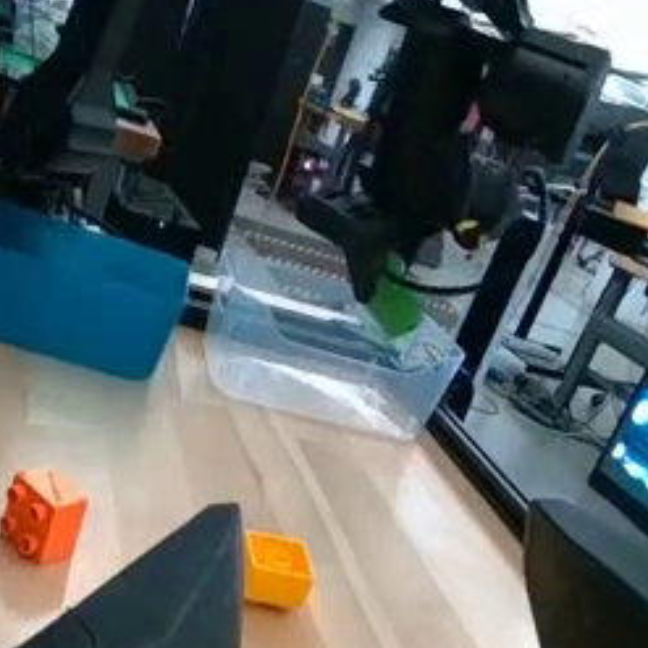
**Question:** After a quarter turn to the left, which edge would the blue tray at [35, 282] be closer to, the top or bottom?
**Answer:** bottom

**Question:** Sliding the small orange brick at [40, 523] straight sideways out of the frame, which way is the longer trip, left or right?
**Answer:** right

